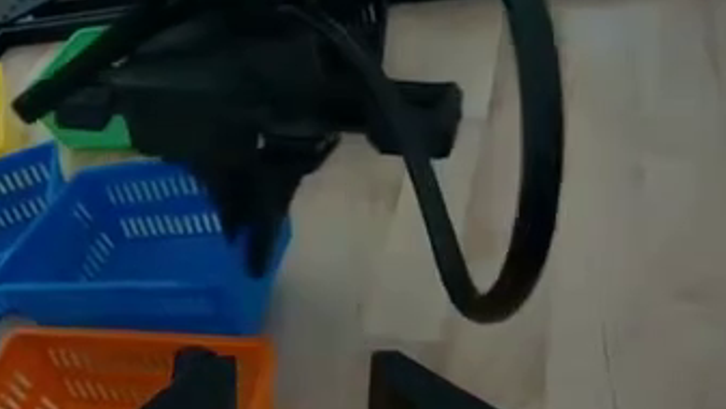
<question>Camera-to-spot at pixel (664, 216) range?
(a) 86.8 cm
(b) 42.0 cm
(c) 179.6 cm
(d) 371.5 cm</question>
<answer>b</answer>
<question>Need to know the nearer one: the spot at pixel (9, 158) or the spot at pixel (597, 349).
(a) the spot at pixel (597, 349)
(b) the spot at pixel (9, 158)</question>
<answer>a</answer>
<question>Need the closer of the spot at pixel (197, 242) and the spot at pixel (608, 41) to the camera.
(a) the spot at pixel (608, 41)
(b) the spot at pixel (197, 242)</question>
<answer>b</answer>
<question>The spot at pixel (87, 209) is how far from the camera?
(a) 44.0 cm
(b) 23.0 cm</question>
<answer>a</answer>
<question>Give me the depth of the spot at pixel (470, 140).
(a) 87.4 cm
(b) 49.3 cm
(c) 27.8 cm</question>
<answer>b</answer>
